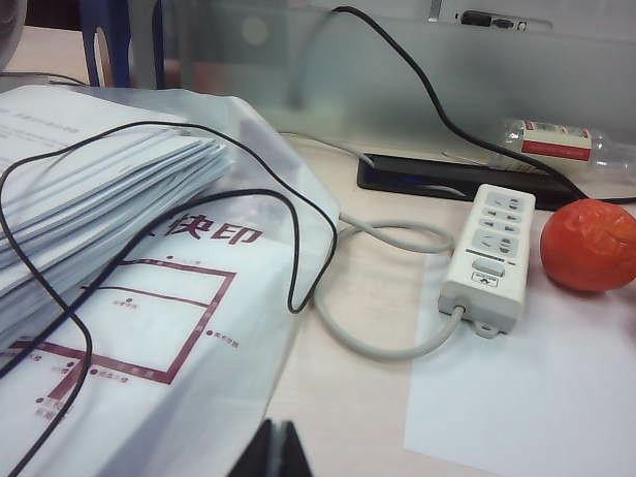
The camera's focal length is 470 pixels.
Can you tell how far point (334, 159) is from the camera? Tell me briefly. Approximately 24 inches.
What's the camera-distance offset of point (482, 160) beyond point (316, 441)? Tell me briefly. Close to 15 inches.
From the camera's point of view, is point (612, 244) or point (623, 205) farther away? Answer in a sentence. Point (623, 205) is deeper.
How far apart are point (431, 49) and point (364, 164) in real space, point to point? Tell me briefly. Approximately 7 inches.
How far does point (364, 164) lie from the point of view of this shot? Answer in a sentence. That's 23 inches.
